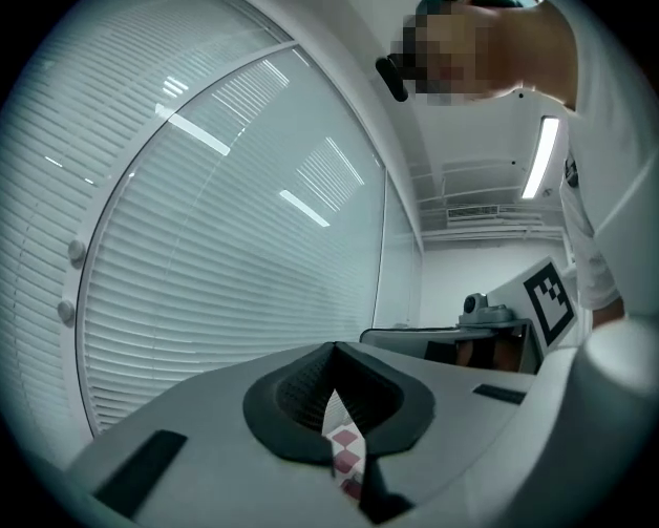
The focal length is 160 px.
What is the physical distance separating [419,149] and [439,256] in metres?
1.97

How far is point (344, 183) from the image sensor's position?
0.68 metres

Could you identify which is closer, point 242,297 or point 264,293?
point 242,297

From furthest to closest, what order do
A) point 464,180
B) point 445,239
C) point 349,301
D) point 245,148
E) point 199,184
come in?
point 445,239 → point 464,180 → point 349,301 → point 245,148 → point 199,184

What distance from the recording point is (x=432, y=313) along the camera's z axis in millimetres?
2400

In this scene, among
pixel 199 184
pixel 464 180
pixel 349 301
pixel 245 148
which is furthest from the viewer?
pixel 464 180

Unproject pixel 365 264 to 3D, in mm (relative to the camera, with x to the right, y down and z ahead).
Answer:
(191, 0, 822)

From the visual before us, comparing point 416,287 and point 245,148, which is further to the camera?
point 416,287

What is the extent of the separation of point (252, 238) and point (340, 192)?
45.4 cm

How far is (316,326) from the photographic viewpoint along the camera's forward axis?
520 millimetres

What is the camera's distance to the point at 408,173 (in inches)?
83.09

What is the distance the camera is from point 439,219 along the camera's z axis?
109.52 inches

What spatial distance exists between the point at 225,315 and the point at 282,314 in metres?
0.15

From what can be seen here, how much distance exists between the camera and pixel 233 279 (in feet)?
1.03

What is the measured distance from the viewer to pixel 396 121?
1.54 m

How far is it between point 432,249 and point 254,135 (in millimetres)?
3397

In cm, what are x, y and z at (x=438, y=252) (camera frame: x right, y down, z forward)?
(215.7, -23.0, 276.8)

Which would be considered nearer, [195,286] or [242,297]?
[195,286]

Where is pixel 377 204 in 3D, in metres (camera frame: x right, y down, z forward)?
(0.313, -0.395, 0.979)

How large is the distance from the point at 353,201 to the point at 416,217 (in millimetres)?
2010

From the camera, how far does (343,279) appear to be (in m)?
0.66

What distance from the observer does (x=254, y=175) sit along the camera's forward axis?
34.6 cm

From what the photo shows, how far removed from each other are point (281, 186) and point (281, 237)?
0.15 m
